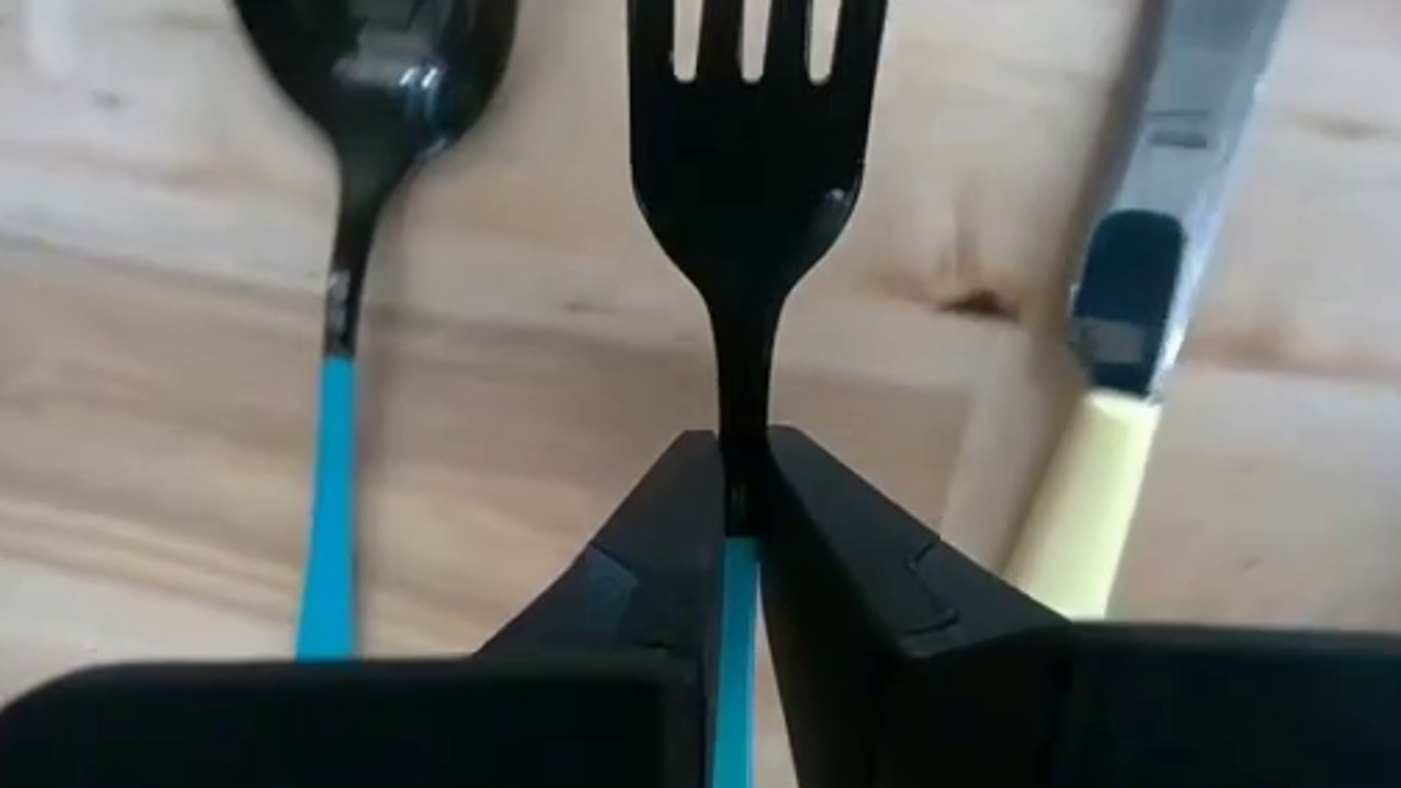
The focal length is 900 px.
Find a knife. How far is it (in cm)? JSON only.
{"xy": [1180, 126], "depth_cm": 11.9}
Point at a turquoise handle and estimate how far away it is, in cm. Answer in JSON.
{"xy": [325, 622], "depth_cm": 15.2}
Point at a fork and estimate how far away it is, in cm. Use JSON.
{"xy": [744, 142], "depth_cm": 9.9}
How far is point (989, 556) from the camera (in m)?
0.140
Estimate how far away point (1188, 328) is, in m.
0.128
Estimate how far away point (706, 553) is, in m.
0.072
